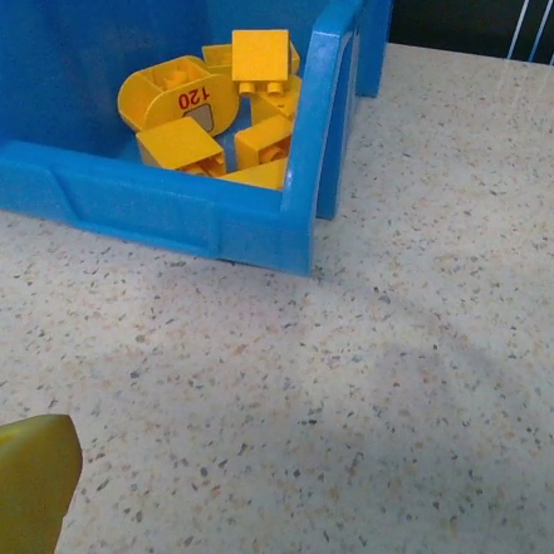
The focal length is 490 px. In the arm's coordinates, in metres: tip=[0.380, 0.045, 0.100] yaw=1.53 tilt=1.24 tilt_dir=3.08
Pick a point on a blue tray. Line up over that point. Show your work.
Blue tray: pixel (28, 39)
Where the gripper would land: below the image
Error right in the image ≈ -0.125 m
Error up in the image ≈ 0.177 m
Image right, in the arm's axes = (cos(yaw), sin(yaw)) = (cos(1.53), sin(1.53)) = (0.041, 0.999)
Image up, in the arm's axes = (-sin(yaw), cos(yaw)) = (-0.999, 0.041)
Move = error right × image right + error up × image up = -0.125 × (0.041, 0.999) + 0.177 × (-0.999, 0.041) = (-0.182, -0.118) m
Target = tip + move = (0.380, 0.045) + (-0.182, -0.118) = (0.198, -0.073) m
Length of the move = √((-0.182)² + (-0.118)²) = 0.217 m
Lined up before the move (within 0.02 m)? 0.217 ≥ 0.02, so no
